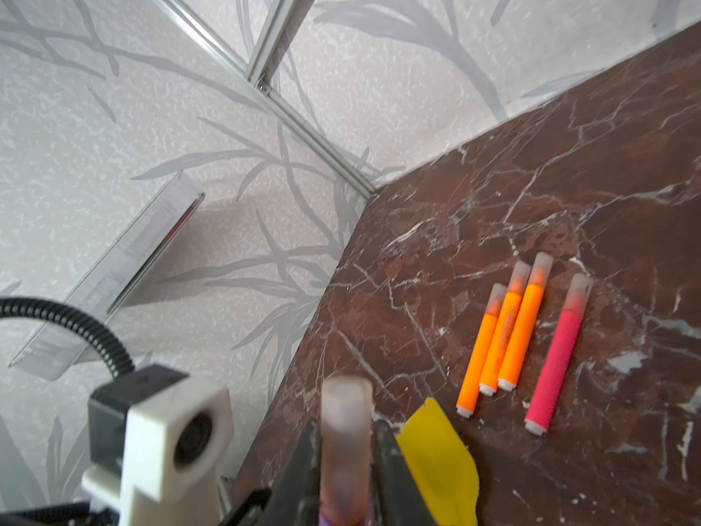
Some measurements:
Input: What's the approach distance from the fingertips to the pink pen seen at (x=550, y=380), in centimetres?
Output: approx. 11.1 centimetres
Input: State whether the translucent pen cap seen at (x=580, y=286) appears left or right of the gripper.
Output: right
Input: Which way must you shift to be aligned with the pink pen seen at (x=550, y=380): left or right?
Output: right
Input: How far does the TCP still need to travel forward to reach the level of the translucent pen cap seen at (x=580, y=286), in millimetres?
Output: approx. 160 millimetres
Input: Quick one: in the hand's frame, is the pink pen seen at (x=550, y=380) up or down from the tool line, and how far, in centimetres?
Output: down: 10.0 centimetres
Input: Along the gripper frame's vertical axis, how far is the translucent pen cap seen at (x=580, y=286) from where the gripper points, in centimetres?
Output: down: 4.7 centimetres
